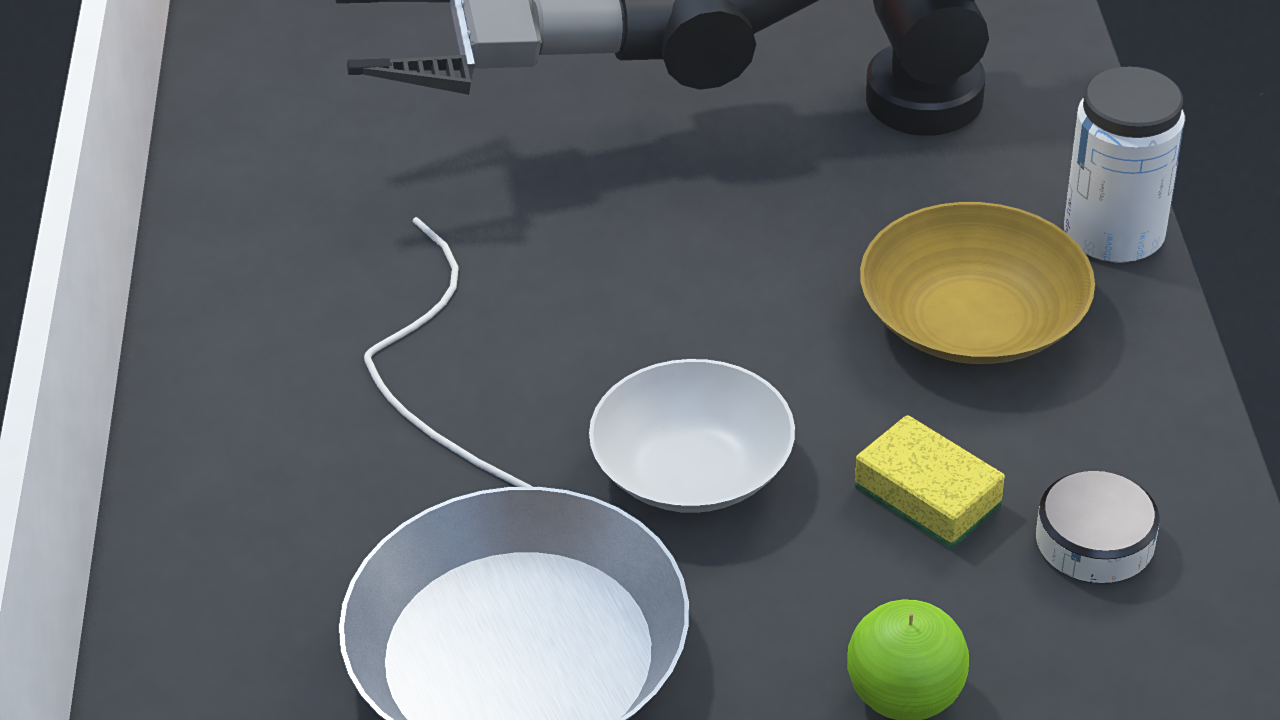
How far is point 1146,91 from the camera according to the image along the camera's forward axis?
1.822 m

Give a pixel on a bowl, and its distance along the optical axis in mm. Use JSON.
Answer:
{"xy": [977, 281], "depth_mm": 1877}

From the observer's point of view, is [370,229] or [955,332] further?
[370,229]

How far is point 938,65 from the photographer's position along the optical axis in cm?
197.7

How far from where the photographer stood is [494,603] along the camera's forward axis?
1646 mm

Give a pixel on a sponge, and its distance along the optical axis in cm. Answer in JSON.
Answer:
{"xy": [929, 481], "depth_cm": 167.7}

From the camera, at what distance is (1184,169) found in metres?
3.418

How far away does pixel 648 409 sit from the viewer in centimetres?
176.3

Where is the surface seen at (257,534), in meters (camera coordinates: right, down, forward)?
(-0.282, 0.129, 1.707)

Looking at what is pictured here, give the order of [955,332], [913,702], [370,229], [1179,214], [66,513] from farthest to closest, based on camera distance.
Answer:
[1179,214] > [370,229] > [955,332] > [66,513] > [913,702]

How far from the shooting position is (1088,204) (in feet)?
6.107

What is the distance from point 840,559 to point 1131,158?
411 mm

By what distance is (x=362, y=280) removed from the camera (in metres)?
1.908

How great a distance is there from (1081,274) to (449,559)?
21.87 inches

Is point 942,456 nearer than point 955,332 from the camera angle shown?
Yes

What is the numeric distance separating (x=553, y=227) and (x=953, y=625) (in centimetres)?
57.4

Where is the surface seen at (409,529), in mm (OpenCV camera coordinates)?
(-165, 121, 1650)

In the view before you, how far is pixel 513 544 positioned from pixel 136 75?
2.004ft

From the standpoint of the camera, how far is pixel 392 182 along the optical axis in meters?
2.000
